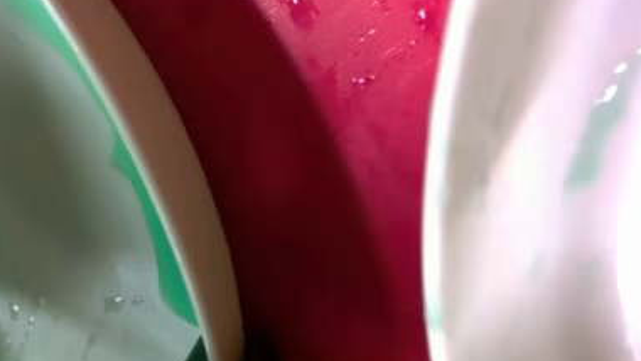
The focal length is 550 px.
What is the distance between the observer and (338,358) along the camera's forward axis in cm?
8.9

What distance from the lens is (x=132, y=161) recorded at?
0.087 meters

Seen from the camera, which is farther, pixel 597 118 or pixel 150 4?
pixel 150 4

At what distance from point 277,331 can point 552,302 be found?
44mm

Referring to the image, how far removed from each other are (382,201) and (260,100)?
22 mm

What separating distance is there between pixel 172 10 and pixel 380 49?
0.032 m

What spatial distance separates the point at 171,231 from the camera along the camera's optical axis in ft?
0.263

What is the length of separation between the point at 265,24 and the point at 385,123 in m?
0.021

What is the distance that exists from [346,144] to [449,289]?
0.074 ft

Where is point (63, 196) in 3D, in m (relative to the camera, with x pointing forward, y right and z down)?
(0.097, -0.048, 0.003)

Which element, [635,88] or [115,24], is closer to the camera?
[635,88]

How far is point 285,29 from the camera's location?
0.240ft

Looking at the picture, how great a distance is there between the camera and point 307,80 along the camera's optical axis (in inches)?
2.94

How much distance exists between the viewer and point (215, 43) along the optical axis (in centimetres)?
7.8

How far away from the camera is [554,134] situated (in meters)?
0.060

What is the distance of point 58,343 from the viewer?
113 millimetres

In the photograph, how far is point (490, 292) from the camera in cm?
6.7

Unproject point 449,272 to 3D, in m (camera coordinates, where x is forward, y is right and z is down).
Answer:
(0.068, 0.015, 0.011)

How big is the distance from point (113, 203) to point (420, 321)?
0.053 m

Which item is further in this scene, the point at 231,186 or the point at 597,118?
the point at 231,186

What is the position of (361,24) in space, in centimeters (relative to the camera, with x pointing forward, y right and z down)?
(6.9, 0.5, -2.0)
